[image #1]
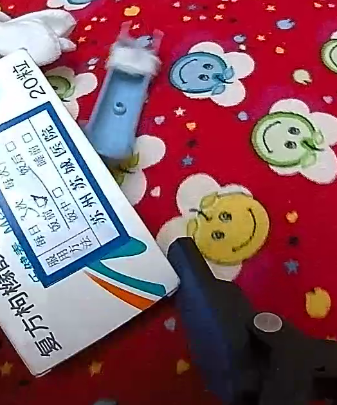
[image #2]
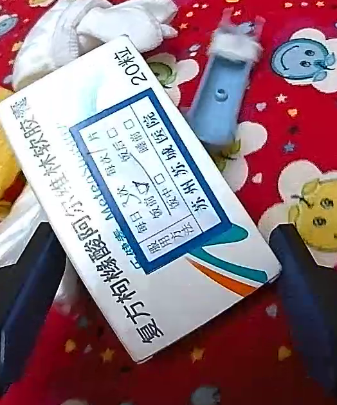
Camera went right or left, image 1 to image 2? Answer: left
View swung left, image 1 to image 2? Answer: yes
